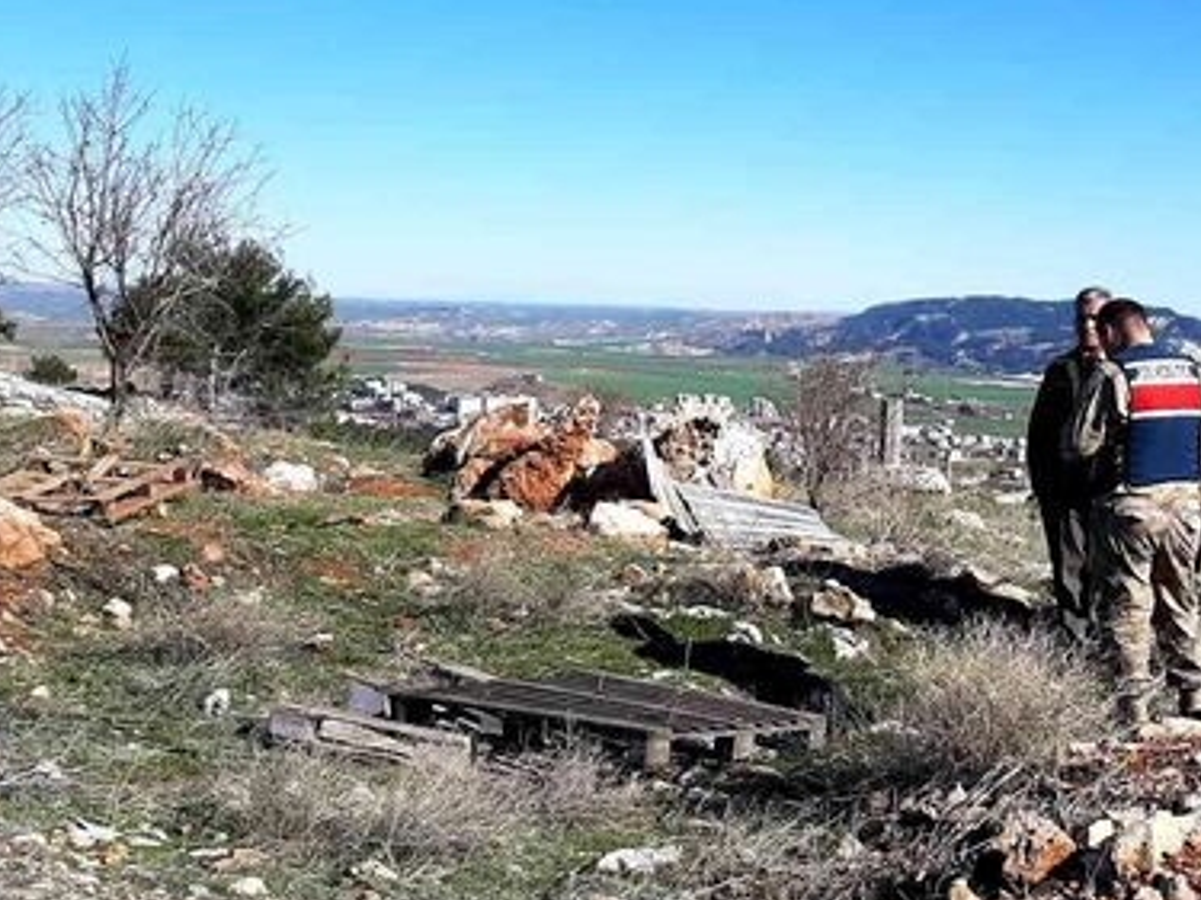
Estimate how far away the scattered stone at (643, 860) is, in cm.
518.6
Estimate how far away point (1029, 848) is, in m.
4.576
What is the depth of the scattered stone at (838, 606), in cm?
910.2
